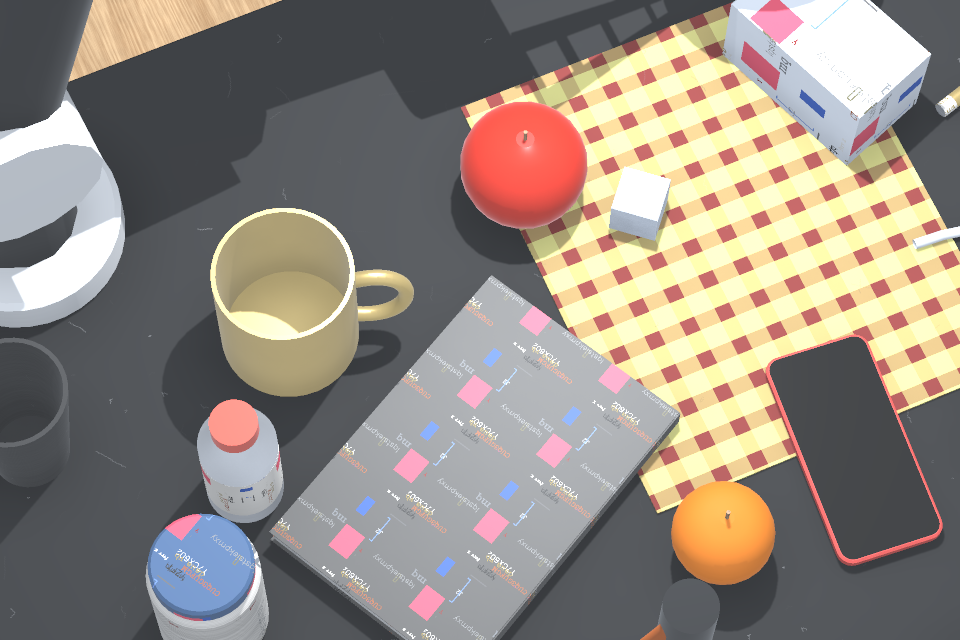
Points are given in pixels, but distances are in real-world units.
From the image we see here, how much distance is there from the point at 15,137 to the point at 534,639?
0.45 meters

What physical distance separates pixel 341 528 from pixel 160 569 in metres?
0.15

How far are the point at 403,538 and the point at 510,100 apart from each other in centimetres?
32.5

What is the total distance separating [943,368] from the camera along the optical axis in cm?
197.3

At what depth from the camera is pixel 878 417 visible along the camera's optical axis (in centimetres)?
195.0

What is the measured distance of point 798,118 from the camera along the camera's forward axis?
203.5 cm

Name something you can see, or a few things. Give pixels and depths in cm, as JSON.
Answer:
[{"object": "bottle", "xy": [240, 462], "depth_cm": 184.6}, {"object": "jar", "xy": [206, 581], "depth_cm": 179.9}]

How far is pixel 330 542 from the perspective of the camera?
190.6 centimetres

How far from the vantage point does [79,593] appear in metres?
1.91

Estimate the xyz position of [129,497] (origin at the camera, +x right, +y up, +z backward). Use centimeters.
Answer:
(-22.4, -11.4, -193.5)

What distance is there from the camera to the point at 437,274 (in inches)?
78.64

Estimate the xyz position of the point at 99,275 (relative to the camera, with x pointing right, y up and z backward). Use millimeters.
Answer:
(-247, 29, -1968)

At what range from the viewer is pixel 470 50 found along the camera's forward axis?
2.06 metres

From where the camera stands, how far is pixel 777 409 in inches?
77.19

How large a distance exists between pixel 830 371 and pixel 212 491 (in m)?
0.41
